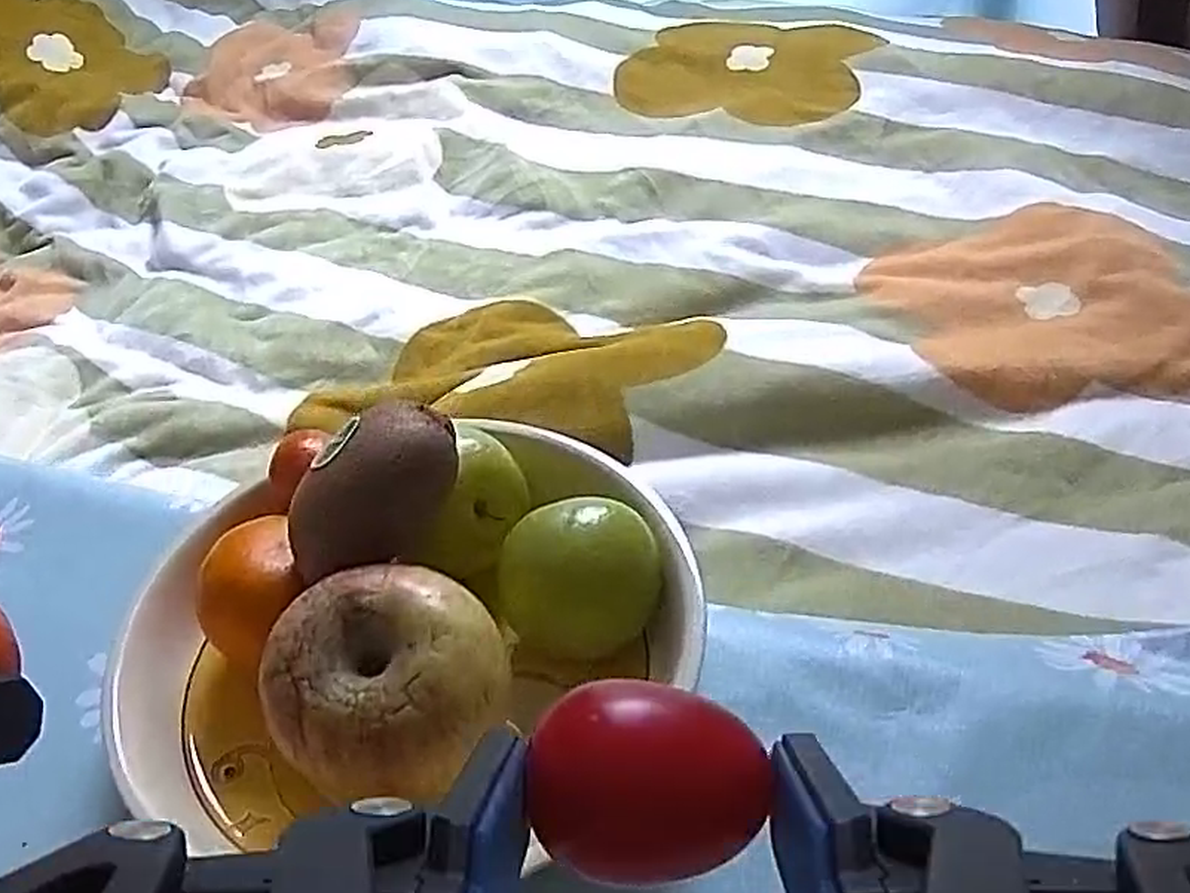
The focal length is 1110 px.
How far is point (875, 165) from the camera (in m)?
0.931
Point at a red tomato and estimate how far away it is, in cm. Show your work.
Location: (648, 786)
Edges: (649, 682), (649, 883)
Size in pixels = 883 − 682 = 201 px
Actual size ≈ 2.5 cm
Distance from the camera = focal length × actual size / size in pixels = 1110 × 2.5 / 201 = 13.8 cm
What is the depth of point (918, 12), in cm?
141.1
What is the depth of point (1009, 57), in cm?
105.2
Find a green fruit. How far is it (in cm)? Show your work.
Location: (583, 565)
Edges: (498, 577), (661, 577)
Size in pixels = 661 − 498 = 163 px
Actual size ≈ 5.0 cm
Distance from the camera = focal length × actual size / size in pixels = 1110 × 5.0 / 163 = 34.0 cm
